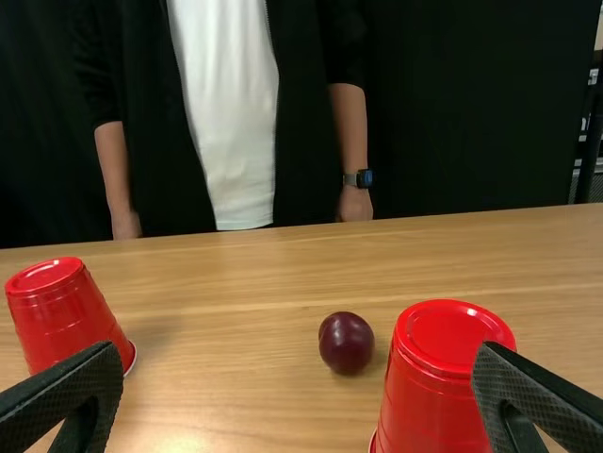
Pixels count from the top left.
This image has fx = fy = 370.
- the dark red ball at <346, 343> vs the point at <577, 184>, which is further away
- The point at <577, 184> is farther.
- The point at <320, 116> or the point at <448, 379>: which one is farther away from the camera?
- The point at <320, 116>.
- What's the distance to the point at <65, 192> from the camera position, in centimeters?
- Somewhere near 83 centimetres.
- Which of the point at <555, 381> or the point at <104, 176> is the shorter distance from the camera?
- Pretty sure it's the point at <555, 381>.
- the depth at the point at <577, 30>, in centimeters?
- Looks like 73 centimetres.
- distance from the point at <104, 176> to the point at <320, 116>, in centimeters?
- About 45 centimetres.
